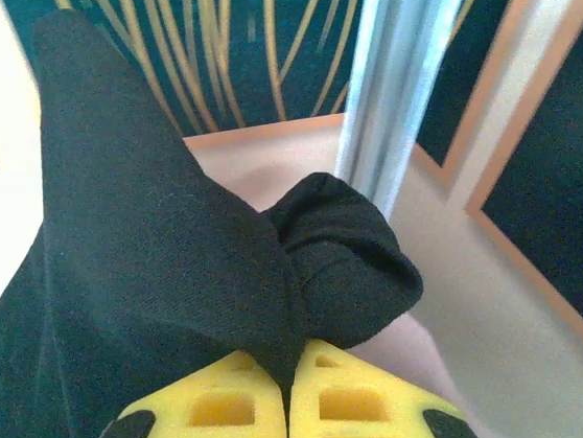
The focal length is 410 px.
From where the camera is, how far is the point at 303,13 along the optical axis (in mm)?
261

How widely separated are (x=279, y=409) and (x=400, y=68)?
268mm

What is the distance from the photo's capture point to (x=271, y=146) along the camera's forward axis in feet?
1.079

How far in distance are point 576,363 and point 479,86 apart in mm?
161

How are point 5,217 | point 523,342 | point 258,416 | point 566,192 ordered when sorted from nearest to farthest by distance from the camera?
1. point 258,416
2. point 566,192
3. point 523,342
4. point 5,217

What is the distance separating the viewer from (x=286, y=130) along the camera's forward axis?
0.323 meters

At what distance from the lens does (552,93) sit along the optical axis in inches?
8.13

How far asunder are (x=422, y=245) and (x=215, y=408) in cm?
28.3

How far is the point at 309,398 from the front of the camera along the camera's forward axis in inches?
2.61

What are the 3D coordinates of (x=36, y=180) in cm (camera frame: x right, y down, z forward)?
(-17.6, -2.7, 27.6)

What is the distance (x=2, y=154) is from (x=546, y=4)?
0.317 meters

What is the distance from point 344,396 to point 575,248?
198 mm

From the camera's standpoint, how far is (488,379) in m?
0.274

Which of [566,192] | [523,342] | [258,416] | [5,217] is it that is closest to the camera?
[258,416]

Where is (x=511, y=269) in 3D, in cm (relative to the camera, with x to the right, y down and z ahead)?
(13.2, 3.0, 25.2)

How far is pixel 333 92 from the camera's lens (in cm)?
31.3

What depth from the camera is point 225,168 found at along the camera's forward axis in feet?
1.074

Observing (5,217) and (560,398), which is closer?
(560,398)

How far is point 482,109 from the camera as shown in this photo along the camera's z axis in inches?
9.85

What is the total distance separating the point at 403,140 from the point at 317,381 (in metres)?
0.272

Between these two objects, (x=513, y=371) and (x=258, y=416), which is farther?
(x=513, y=371)

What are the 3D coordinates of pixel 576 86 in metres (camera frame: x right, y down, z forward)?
(0.132, -0.062, 0.194)

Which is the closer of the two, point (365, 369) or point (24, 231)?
point (365, 369)
